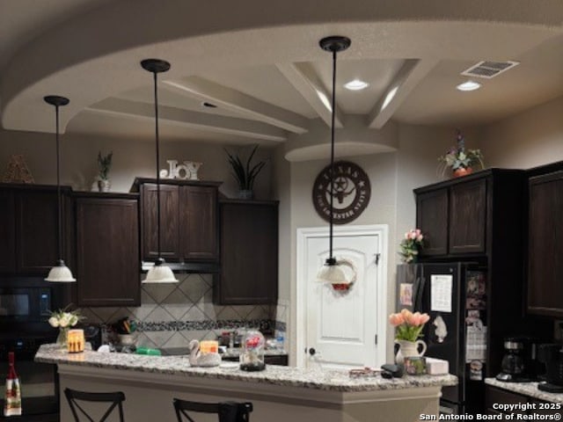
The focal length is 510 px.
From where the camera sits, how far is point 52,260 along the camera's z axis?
14.9 ft

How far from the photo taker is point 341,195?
5.07 m

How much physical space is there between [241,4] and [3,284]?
140 inches

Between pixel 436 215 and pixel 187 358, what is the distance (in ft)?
8.26

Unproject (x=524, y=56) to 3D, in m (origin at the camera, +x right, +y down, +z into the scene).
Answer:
(1.56, -0.99, 3.26)

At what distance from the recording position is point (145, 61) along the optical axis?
2547mm

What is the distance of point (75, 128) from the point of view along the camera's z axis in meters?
5.04

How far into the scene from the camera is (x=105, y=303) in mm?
4895

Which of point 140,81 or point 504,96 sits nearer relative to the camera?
point 140,81

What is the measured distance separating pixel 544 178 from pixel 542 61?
83 centimetres

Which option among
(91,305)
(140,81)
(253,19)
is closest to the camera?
(253,19)

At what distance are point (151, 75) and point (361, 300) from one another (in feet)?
10.1

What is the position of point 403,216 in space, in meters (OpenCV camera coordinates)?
(1.15, 0.05, 4.80)

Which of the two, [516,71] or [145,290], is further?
[145,290]

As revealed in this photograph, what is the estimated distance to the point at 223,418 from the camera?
230 cm

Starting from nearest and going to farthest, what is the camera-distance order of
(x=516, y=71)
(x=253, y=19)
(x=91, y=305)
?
(x=253, y=19)
(x=516, y=71)
(x=91, y=305)

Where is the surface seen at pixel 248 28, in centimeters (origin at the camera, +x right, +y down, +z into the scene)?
(-14, -79, 219)

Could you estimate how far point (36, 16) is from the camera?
8.59ft

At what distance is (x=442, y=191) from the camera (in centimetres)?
445

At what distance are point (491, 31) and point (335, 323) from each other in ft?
11.3

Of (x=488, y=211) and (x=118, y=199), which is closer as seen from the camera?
(x=488, y=211)

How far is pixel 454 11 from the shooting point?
81.0 inches

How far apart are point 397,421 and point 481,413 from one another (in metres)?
1.54
